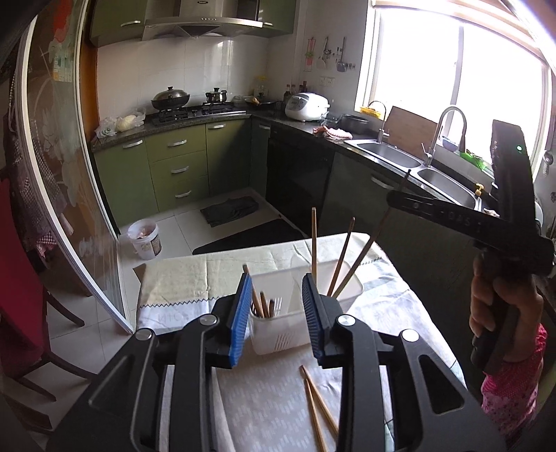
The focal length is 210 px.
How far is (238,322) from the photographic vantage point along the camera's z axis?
82 mm

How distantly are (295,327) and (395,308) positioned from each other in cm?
28.0

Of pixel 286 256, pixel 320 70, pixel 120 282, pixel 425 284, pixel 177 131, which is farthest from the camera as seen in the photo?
pixel 320 70

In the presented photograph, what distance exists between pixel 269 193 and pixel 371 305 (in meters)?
1.460

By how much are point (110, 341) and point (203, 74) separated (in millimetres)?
2237

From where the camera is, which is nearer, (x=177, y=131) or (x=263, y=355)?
(x=263, y=355)

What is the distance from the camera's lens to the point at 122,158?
1144 mm

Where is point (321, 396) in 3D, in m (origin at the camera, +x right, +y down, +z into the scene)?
(0.071, 0.267, 0.255)

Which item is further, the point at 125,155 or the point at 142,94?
the point at 142,94

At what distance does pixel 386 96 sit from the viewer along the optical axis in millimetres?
1237

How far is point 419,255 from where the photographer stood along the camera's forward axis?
0.824 metres

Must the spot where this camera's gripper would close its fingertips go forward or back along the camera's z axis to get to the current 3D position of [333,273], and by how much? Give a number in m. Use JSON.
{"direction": "forward", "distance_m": 0.157}

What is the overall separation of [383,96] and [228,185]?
1521 millimetres

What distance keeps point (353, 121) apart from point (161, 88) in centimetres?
164.7

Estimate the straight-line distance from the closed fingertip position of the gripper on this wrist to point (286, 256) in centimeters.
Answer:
36.7

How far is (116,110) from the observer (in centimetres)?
125.7

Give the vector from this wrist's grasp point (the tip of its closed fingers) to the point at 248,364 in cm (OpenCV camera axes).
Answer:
(-4.5, 18.7, 16.5)

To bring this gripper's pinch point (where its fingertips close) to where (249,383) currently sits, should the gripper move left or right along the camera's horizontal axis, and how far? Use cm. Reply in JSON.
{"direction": "left", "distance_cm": 4.1}

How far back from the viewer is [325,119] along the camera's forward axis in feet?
4.737

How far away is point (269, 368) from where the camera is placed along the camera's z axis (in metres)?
0.293

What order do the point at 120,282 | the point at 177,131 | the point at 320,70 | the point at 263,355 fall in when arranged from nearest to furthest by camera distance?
1. the point at 263,355
2. the point at 120,282
3. the point at 177,131
4. the point at 320,70

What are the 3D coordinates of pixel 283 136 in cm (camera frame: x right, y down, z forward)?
(5.1, -61.3, 134.4)

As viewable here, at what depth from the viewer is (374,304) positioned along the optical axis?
40.1 centimetres

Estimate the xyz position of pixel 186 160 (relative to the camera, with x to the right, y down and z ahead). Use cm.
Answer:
(-69.0, -51.7, 148.0)

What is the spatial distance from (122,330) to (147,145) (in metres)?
1.210

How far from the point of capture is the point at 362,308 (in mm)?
392

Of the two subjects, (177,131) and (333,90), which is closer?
(177,131)
